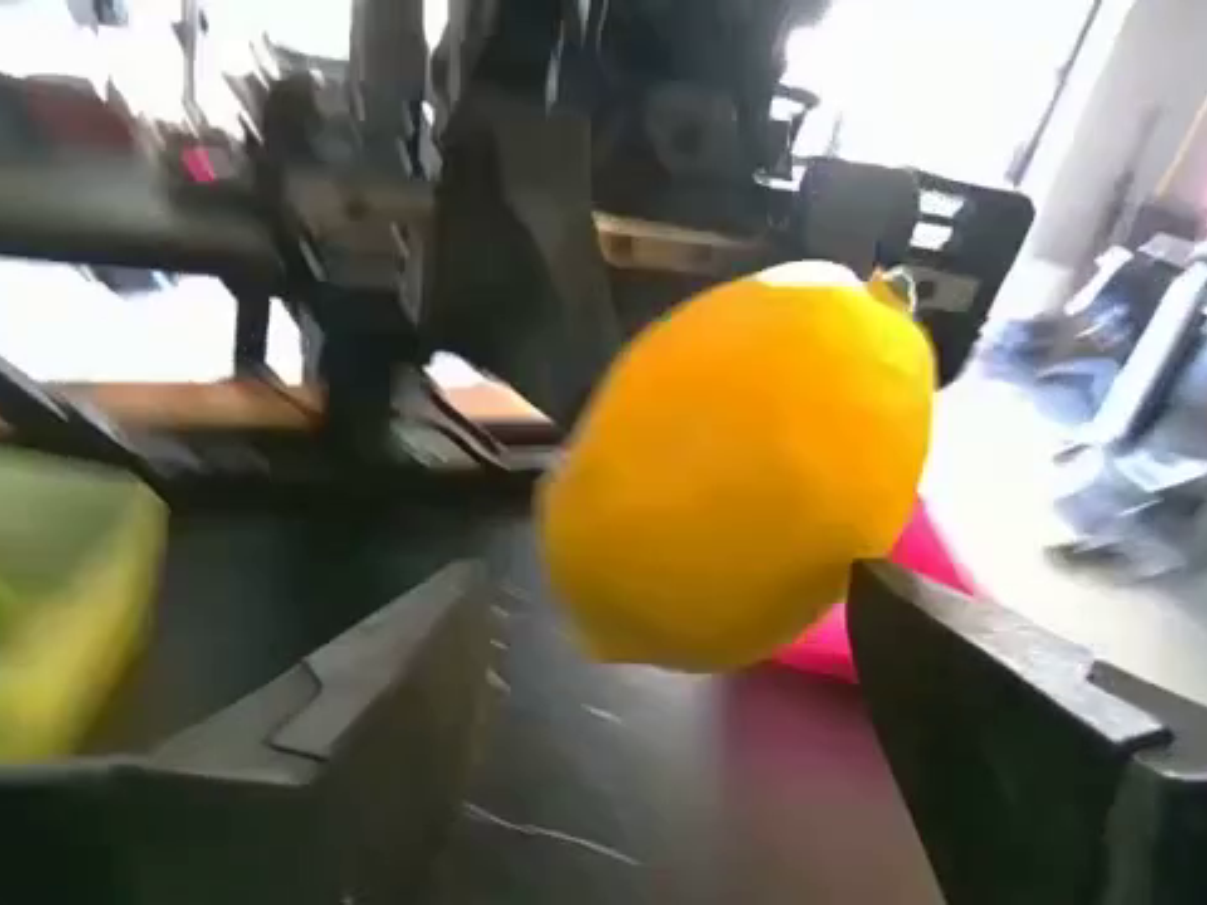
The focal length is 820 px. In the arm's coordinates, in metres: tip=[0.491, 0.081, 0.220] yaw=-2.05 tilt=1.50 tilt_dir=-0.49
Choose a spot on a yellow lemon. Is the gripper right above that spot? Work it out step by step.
Yellow lemon: at (733, 481)
Going straight down, the gripper lands: below the picture
Error right in the picture: about 0.005 m
Error up in the picture: about 0.013 m
Picture right, in the arm's axes = (cos(yaw), sin(yaw)) = (cos(-2.05), sin(-2.05)) = (-0.461, -0.887)
Picture up, in the arm's axes = (-sin(yaw), cos(yaw)) = (0.887, -0.461)
Move = error right * picture right + error up * picture up = 0.005 * (-0.461, -0.887) + 0.013 * (0.887, -0.461) = (0.009, -0.010) m
Goal = tip + move = (0.491, 0.081) + (0.009, -0.010) = (0.500, 0.071) m
Length of the move = sqrt(0.009^2 + (-0.010)^2) = 0.013 m
Lined up (within 0.02 m)? 0.013 < 0.02, so yes
